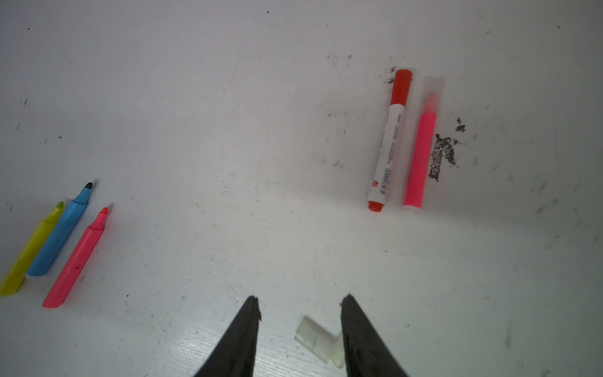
Operator: Reading the objects left to right like words in a sentence, does the blue pen at (72, 214) come before or after the red cap at (403, 79)?
Robot: before
Operator: Scanning the photo from top to bottom, which of the red cap at (403, 79) or the pink pen at (413, 198) would you reach last?
Robot: the pink pen
Operator: A list of the two items meant to run from left to right was accidentally written right to left. Which item heads that mistaken list, the pink pen at (413, 198) or the blue pen at (72, 214)?
Robot: the pink pen
Operator: If the photo were a map with north at the top, would the red cap at (403, 79) be north of the pink pen at (413, 198)?
Robot: yes
Operator: If the goal is to get the pink pen at (413, 198) nearer the photo's vertical midline, should I tap its right or left side?
Robot: right
